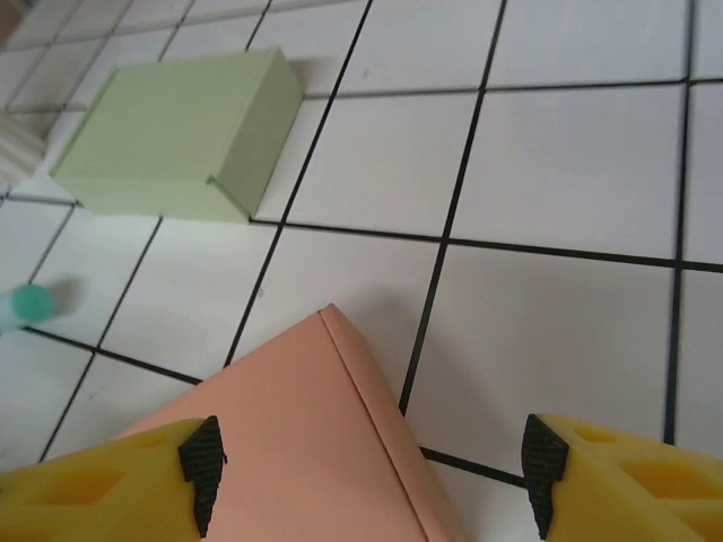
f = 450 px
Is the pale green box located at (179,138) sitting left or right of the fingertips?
Left.
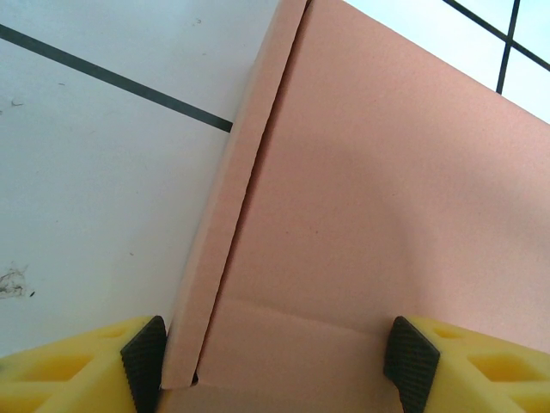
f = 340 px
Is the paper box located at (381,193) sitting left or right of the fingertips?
Right.
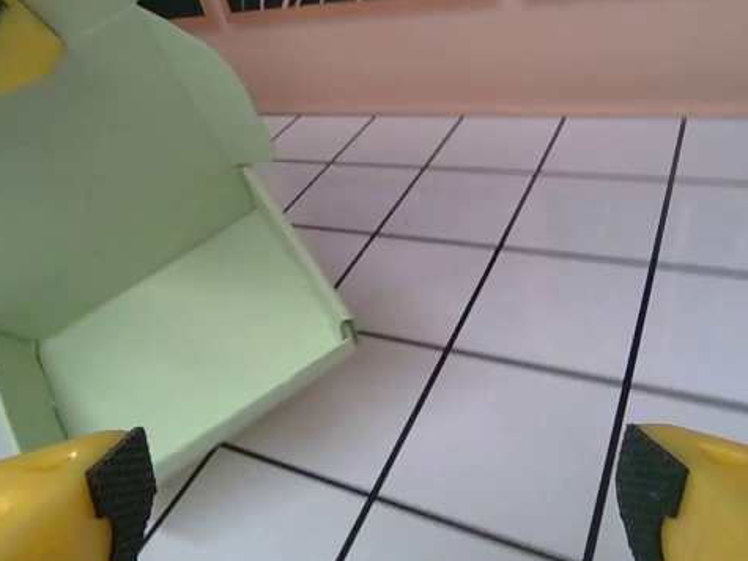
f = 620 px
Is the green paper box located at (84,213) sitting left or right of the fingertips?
Left.
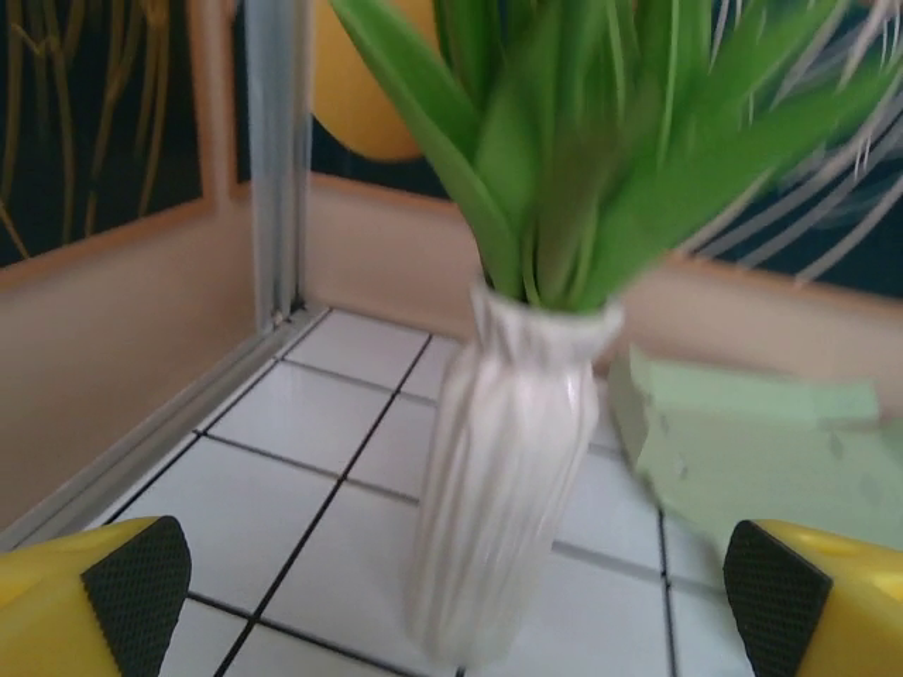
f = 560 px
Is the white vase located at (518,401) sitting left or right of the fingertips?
Right.
